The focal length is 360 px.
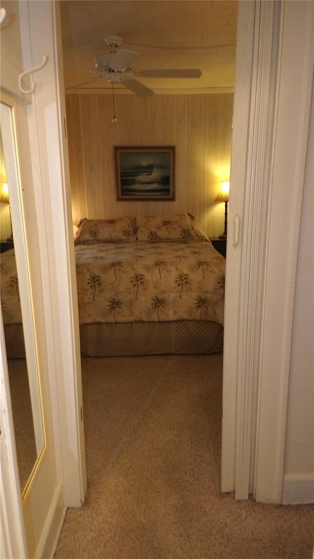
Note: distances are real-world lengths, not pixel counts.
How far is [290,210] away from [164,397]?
1.51m

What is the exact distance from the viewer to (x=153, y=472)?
5.64 ft

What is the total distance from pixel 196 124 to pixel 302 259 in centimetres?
376

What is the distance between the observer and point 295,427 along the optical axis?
1.48 meters

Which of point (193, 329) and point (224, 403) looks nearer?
point (224, 403)

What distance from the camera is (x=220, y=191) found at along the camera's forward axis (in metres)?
4.72

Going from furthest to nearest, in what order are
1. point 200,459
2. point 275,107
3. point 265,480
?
point 200,459 > point 265,480 > point 275,107

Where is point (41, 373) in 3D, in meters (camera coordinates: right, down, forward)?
(-0.44, 0.36, 1.37)

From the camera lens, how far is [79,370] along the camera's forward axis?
1469 millimetres

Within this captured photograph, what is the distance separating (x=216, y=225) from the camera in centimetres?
488

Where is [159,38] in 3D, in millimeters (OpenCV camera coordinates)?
(18, -1932, 2859)

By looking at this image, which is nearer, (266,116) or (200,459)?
(266,116)

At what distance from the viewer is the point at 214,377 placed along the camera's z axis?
8.36ft

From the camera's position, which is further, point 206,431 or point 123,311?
point 123,311

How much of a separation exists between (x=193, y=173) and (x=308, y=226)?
11.8 ft

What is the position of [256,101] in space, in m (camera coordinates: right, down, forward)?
(0.35, -0.62, 1.25)

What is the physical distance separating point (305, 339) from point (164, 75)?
8.84 feet

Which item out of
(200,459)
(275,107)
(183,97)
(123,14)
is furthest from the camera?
(183,97)

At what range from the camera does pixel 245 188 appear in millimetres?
1331

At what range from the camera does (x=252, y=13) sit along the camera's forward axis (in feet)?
3.95

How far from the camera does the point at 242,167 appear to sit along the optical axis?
1.32 meters

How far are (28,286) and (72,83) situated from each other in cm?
361

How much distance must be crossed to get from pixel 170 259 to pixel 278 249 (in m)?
1.71
